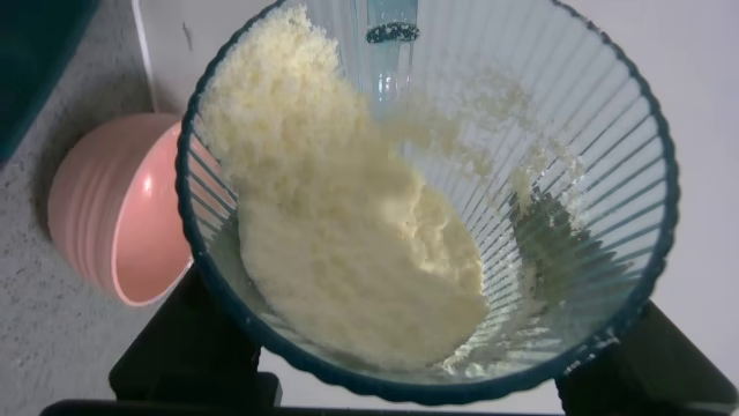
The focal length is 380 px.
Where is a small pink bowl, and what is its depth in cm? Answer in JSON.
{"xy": [113, 215], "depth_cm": 21.5}
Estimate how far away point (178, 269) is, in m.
0.328
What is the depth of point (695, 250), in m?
0.323
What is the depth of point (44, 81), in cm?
13.9
